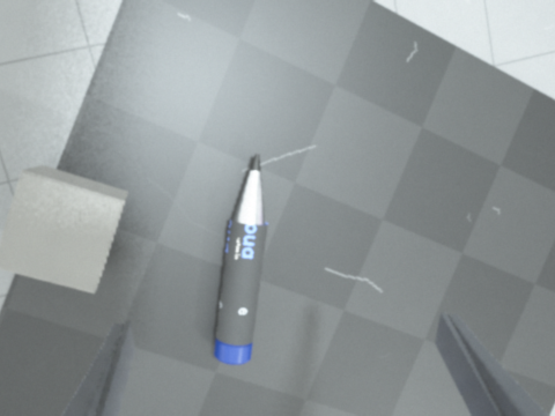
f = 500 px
[request] In this photo, does the surface at (545, 154) lie less than 20 centimetres from the point the shot was taken from?
[reply] no
[request] Give me the direct distance from the surface at (228, 87) to the marker at (242, 273). Reply in plain English.
[reply] Measured point to point, the surface at (228, 87) and the marker at (242, 273) are 8.6 centimetres apart.
[request] what is distance between the surface at (401, 326) and the cube at (60, 228)
Reply in plain English.
[reply] The real-world distance between the surface at (401, 326) and the cube at (60, 228) is approximately 17.9 centimetres.
[request] Using depth, how far is the surface at (360, 400) from the surface at (189, 218)? Reply in plain English.
[reply] The actual distance between the surface at (360, 400) and the surface at (189, 218) is close to 13.5 centimetres.
[request] Tell me how far it is between the surface at (131, 41) and the surface at (32, 172). Reply in plain English.
[reply] The straight-line distance between the surface at (131, 41) and the surface at (32, 172) is 7.5 centimetres.
[request] I'm trying to tell which is farther from the camera, the marker at (242, 273) or the surface at (32, 172). Reply in plain English.
[reply] Of the marker at (242, 273) and the surface at (32, 172), the one sitting further away is the marker at (242, 273).
